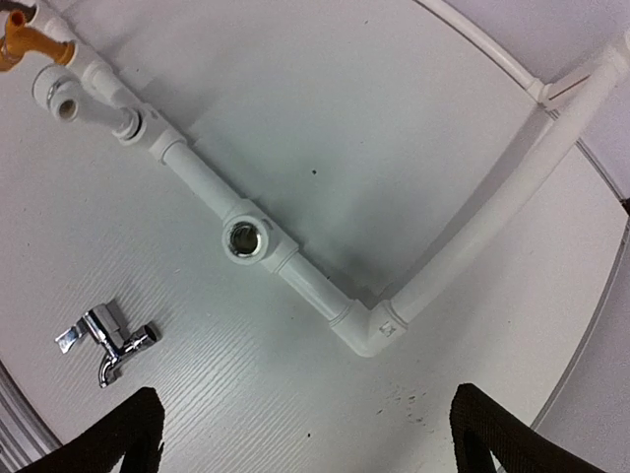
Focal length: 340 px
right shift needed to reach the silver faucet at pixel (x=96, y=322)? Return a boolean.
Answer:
False
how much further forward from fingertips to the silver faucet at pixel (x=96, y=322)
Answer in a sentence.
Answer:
The axial distance from the jaws to the silver faucet at pixel (x=96, y=322) is 14.7 cm.
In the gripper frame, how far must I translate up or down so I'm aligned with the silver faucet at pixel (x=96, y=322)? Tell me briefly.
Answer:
Move 10.6 cm down.
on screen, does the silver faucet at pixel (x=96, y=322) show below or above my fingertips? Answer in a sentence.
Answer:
In the image, the silver faucet at pixel (x=96, y=322) is above the fingertips.
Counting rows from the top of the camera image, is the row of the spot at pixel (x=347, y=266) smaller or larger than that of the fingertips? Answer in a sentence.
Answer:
The row number is smaller for the spot at pixel (x=347, y=266).
